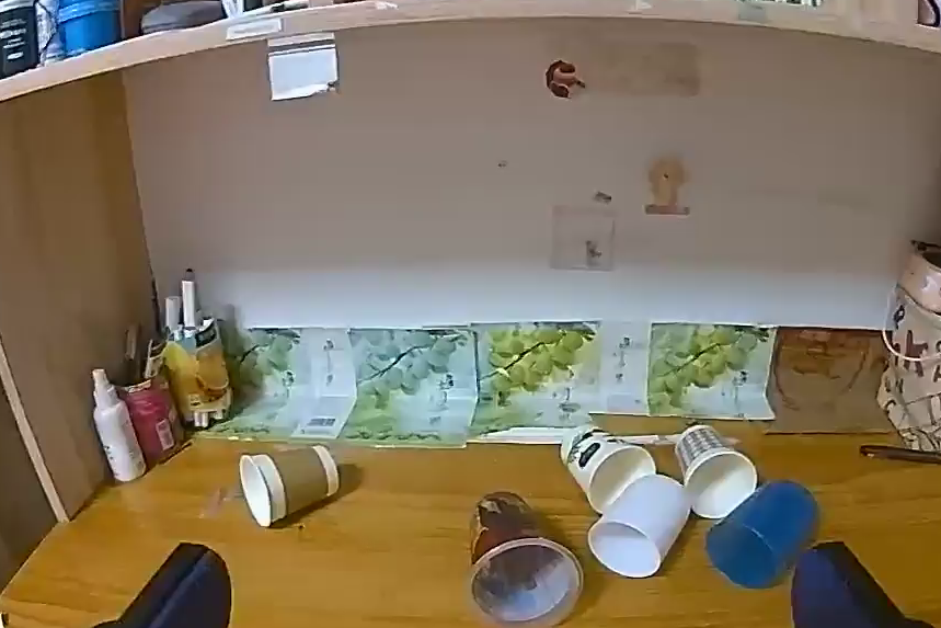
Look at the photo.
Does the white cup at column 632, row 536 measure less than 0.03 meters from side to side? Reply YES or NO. NO
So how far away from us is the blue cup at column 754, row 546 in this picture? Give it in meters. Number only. 0.510
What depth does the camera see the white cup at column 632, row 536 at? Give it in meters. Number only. 0.545
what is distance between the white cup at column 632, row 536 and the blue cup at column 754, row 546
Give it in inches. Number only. 4.1
